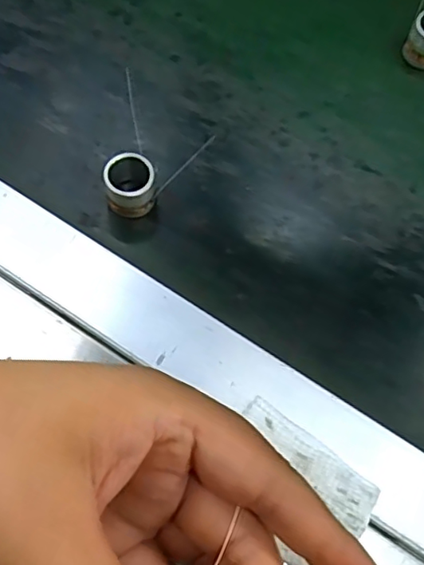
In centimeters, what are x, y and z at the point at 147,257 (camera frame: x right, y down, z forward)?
(-3.3, -1.3, 29.3)

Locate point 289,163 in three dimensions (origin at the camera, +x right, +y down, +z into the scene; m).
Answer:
(0.043, -0.065, 0.316)

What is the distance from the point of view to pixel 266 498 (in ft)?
0.534

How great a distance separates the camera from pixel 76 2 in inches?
13.72

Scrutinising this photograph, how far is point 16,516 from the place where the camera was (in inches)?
5.40

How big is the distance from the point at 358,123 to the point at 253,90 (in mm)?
63

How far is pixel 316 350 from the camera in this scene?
27.3cm

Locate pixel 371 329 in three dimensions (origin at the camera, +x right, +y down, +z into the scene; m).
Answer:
(0.078, 0.023, 0.279)

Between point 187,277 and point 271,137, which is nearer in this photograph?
point 187,277

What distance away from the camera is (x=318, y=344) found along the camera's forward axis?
274 millimetres

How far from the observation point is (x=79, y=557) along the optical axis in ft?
0.446

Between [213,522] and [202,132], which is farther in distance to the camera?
[202,132]

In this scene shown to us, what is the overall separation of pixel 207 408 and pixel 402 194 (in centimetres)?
19.9

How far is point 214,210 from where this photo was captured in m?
0.303

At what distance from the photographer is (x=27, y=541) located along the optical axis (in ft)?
0.446

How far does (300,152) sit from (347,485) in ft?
0.581

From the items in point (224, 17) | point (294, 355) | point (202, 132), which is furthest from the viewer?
point (224, 17)

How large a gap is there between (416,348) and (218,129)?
15.7 cm

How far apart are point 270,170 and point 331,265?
64 mm

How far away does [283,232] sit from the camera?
29.9 cm

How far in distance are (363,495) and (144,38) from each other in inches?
10.86

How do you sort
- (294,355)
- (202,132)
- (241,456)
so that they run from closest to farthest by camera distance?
(241,456), (294,355), (202,132)
